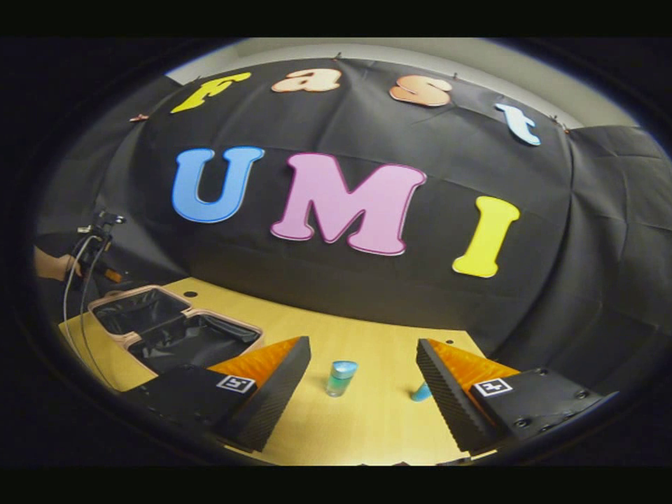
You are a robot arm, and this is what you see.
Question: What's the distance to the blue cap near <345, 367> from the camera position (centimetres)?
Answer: Roughly 29.6 cm from the viewpoint.

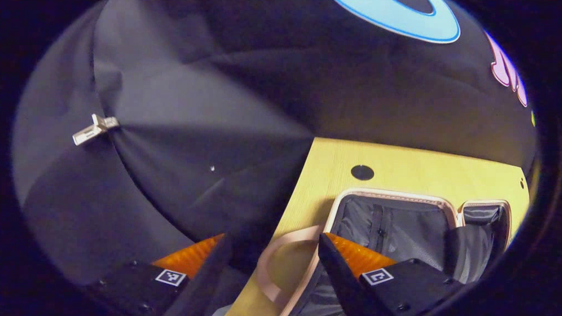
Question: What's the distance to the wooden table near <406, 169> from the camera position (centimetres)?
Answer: Roughly 38.9 cm from the viewpoint.

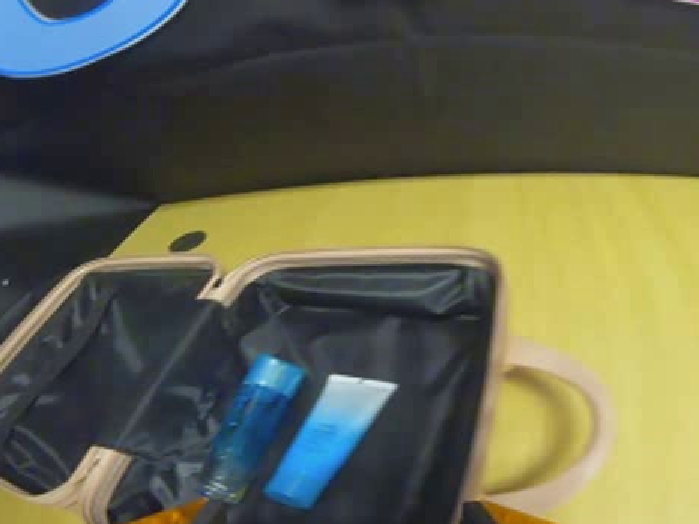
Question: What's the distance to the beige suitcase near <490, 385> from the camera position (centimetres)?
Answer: Roughly 23.3 cm from the viewpoint.

